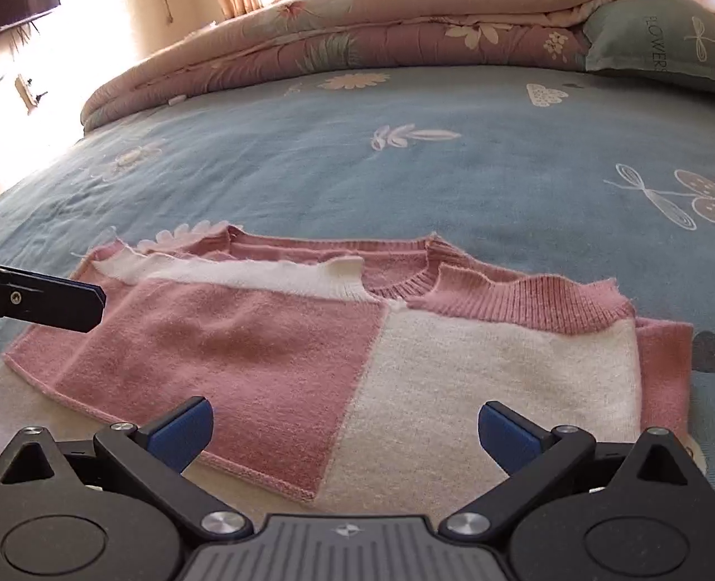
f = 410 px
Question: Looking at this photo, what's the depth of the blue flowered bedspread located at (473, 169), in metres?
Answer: Around 0.398 metres.

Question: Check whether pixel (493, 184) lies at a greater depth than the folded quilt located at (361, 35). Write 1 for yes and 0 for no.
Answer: 0

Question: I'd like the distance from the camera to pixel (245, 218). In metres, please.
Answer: Roughly 0.405 metres.

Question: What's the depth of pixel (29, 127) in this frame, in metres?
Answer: About 1.380 metres from the camera.

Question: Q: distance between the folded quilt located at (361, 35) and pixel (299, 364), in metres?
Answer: roughly 0.899 metres

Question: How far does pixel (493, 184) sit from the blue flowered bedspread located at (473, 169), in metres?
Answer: About 0.040 metres, straight-line.

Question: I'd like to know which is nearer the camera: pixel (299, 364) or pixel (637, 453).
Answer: Looks like pixel (637, 453).

